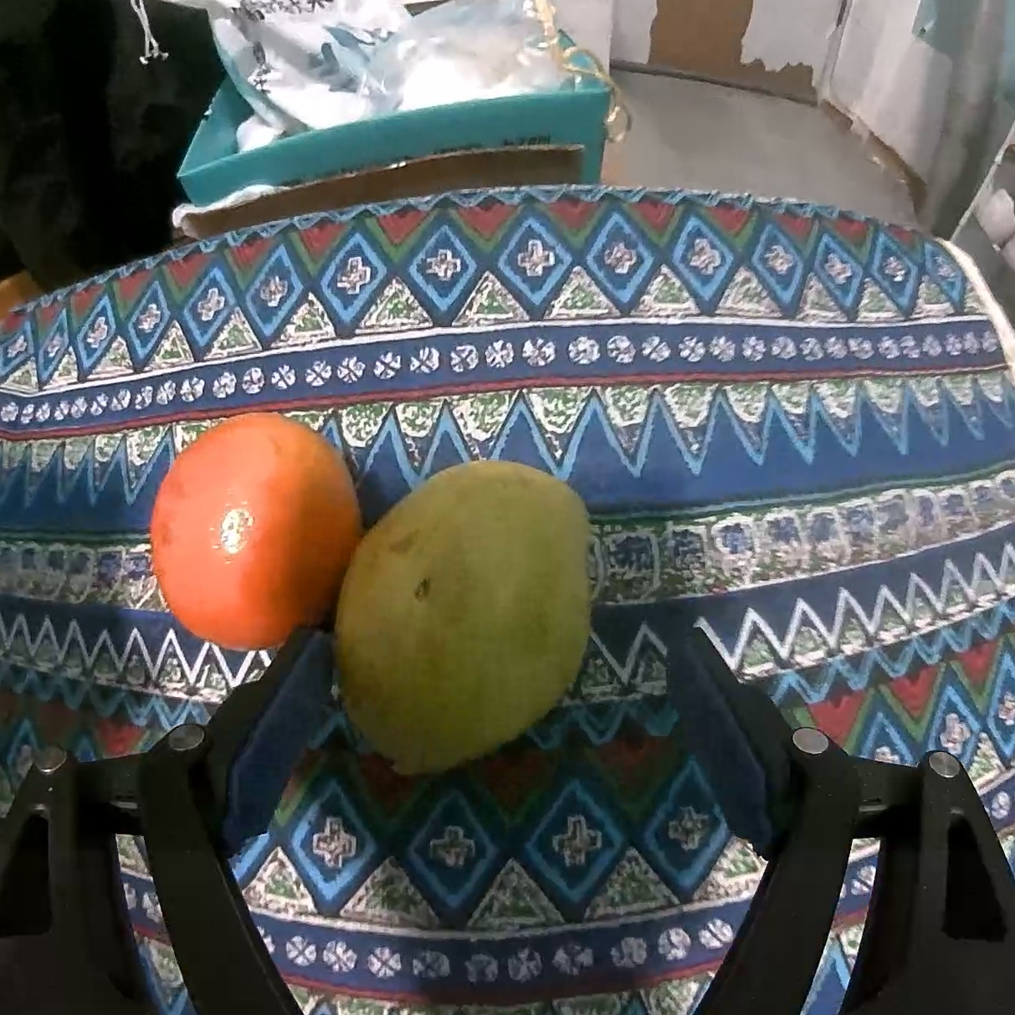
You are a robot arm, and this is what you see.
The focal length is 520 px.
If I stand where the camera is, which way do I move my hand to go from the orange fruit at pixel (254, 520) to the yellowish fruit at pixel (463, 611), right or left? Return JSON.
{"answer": "right"}

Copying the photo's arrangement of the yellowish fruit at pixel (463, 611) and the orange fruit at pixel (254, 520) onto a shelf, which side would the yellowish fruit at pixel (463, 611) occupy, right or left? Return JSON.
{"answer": "right"}

